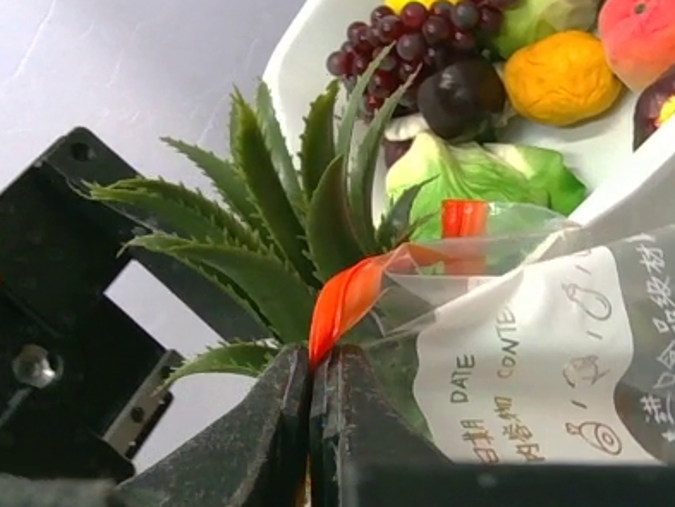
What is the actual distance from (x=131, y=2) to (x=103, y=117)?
125 mm

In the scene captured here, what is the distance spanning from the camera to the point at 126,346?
280 millimetres

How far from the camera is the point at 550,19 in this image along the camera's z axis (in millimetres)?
516

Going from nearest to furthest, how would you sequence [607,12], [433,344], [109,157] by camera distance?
[433,344]
[109,157]
[607,12]

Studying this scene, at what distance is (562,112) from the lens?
0.503m

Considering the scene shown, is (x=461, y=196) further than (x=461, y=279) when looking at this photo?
Yes

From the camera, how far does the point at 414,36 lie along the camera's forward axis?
0.534 m

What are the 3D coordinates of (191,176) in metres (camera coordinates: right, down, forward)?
(-0.159, -0.084, 0.821)

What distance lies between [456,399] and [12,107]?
0.683 metres

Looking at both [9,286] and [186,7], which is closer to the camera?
[9,286]

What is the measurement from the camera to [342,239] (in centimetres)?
18.3

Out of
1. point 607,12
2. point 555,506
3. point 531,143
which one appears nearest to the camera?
point 555,506

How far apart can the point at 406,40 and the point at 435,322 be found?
40.7 centimetres

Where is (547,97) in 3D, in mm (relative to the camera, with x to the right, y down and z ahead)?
(142, -105, 502)

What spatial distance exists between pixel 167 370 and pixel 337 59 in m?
0.372

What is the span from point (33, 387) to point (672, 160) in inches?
9.60

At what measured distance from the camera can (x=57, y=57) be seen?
751mm

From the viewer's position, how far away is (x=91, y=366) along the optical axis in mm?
265

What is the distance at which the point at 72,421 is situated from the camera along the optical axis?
0.819ft

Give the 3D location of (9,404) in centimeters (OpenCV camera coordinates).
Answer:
(-10.5, 4.9, 23.9)

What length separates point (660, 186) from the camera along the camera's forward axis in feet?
0.978

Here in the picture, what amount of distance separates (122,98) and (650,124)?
0.590m

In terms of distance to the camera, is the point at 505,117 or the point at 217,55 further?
the point at 217,55
